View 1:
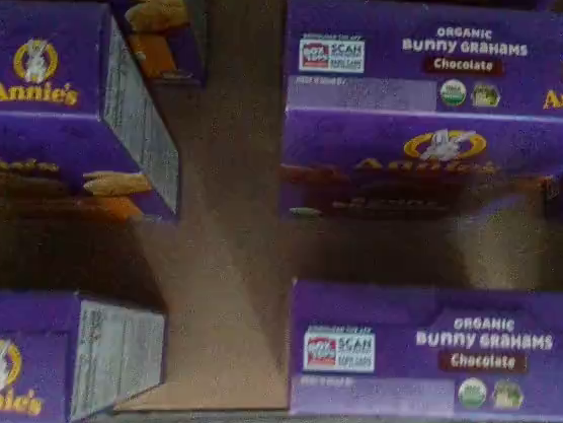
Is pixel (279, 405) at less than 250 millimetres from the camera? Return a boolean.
false

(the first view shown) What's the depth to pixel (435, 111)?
231 millimetres

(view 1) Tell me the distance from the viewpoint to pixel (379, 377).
209 millimetres

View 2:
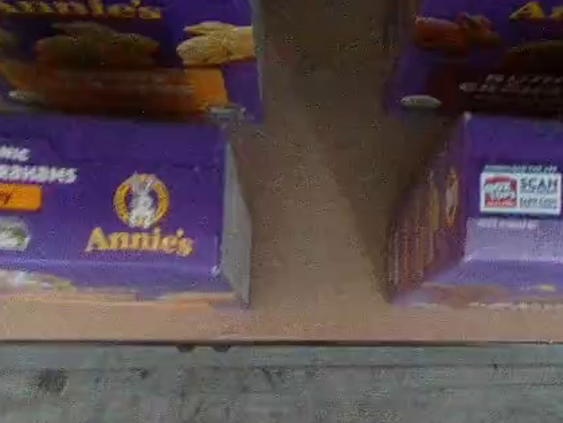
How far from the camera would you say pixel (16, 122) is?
253 millimetres

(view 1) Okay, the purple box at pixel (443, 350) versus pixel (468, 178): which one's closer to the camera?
the purple box at pixel (443, 350)

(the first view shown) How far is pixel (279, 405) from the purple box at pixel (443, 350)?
217 millimetres

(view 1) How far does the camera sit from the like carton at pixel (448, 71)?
233 millimetres

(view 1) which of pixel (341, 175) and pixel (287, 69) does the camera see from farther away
pixel (341, 175)

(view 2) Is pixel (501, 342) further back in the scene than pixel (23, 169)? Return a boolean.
true

